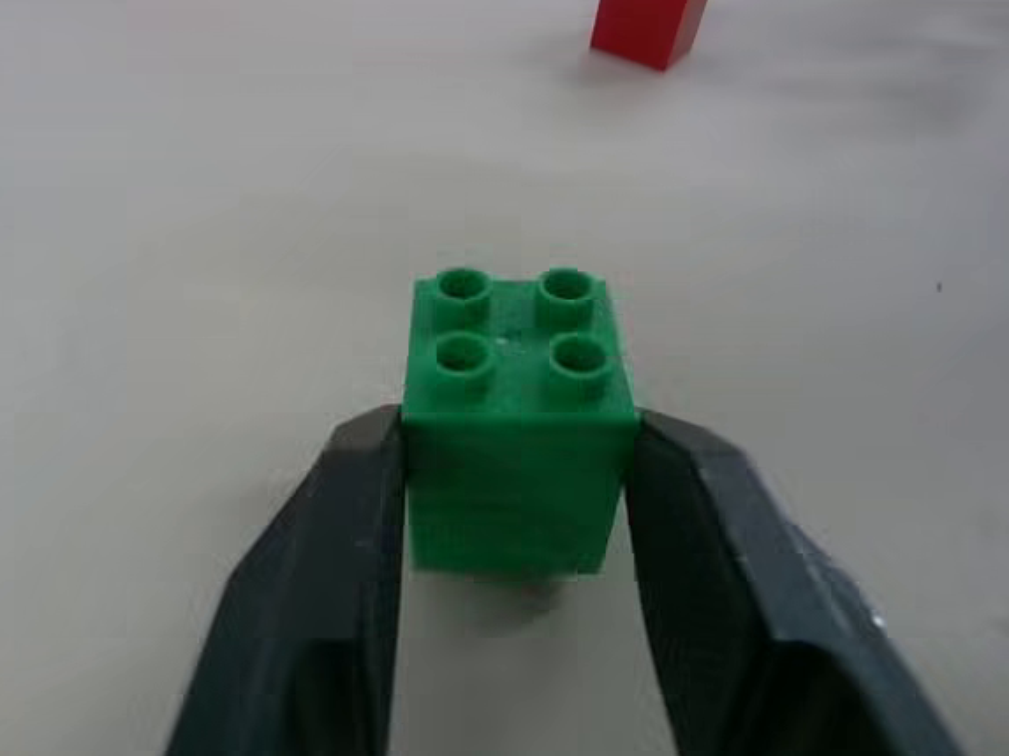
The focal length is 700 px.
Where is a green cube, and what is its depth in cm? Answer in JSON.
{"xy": [518, 423], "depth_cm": 9.1}
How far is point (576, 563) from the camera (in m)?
0.112
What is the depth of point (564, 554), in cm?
11.0
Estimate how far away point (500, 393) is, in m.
0.094
